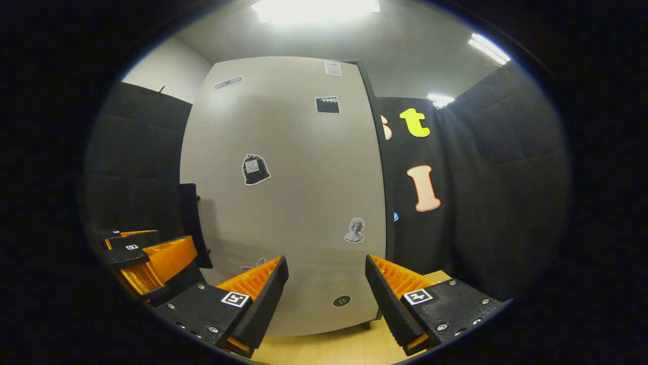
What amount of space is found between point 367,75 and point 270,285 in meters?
0.454

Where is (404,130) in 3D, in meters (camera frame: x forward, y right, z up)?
(0.950, 0.542, 0.437)

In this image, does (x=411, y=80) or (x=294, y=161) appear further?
(x=411, y=80)

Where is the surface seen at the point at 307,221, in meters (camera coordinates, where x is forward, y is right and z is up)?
(0.238, -0.027, -0.059)

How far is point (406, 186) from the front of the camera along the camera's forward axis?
84.3 cm

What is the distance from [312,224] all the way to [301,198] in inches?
1.87

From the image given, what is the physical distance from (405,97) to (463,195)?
95.7 centimetres

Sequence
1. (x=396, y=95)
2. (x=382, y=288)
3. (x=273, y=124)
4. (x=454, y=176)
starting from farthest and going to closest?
(x=396, y=95) > (x=454, y=176) > (x=273, y=124) > (x=382, y=288)

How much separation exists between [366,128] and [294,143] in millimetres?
140

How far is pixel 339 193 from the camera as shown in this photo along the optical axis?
258mm

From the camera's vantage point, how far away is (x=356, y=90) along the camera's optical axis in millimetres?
285

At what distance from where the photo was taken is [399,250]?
2.453 ft

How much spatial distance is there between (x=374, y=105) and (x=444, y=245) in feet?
3.086

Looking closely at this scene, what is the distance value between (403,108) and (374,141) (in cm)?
105.2

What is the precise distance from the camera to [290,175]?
0.235m

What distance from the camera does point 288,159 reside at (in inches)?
9.30

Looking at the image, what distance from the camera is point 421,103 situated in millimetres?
974

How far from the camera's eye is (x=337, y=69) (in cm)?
27.9

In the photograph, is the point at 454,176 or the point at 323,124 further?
the point at 454,176

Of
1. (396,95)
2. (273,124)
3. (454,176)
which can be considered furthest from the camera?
(396,95)

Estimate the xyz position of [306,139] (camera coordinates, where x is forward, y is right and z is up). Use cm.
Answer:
(24.8, -2.9, 8.6)

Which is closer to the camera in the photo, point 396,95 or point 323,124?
point 323,124

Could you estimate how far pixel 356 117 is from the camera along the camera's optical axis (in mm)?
279
